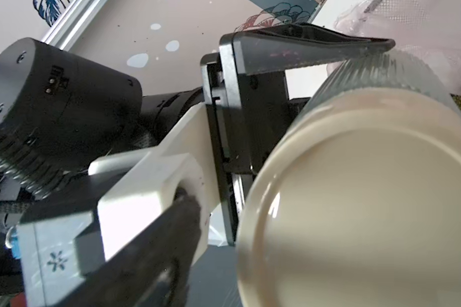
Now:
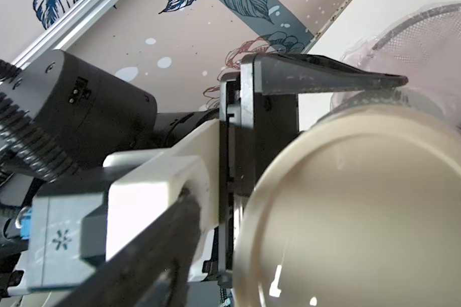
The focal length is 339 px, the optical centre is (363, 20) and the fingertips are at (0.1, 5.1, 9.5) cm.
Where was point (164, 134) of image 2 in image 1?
[152, 116]
